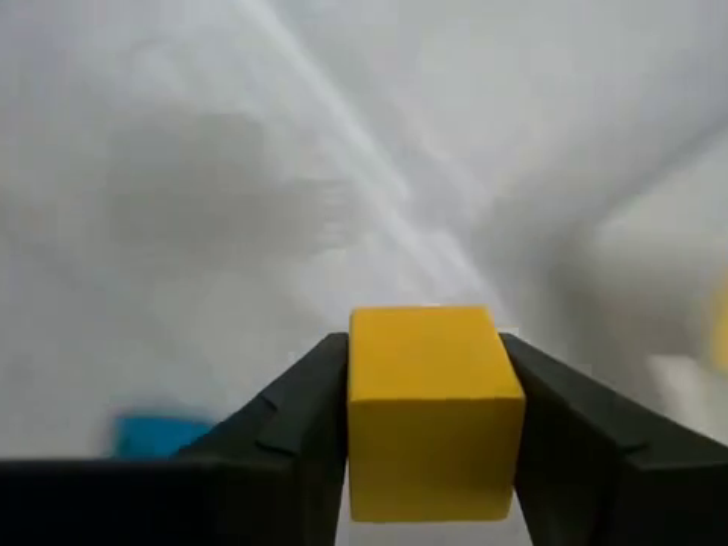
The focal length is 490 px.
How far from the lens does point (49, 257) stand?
0.180 meters

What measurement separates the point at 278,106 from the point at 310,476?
155mm

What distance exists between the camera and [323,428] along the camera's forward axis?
0.074 meters

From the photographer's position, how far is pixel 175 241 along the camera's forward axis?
190 mm

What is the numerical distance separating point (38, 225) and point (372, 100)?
13.2 cm

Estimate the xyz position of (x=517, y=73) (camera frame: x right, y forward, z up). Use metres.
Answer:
(0.066, 0.210, 0.086)

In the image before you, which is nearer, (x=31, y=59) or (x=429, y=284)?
(x=31, y=59)

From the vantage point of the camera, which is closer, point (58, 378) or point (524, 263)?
point (58, 378)

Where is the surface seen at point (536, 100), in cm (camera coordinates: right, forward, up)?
(7.6, 21.5, 7.6)

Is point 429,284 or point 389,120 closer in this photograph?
point 389,120

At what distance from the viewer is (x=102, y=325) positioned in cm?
19.0

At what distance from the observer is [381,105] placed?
0.652 ft

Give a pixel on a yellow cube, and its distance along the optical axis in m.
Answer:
[436, 408], 0.082 m

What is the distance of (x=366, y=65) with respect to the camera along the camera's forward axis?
0.194 m

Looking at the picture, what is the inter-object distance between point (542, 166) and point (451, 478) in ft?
0.566

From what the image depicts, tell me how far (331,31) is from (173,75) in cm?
6.1

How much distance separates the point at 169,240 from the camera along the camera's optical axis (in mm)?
189

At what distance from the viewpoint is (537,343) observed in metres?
0.246
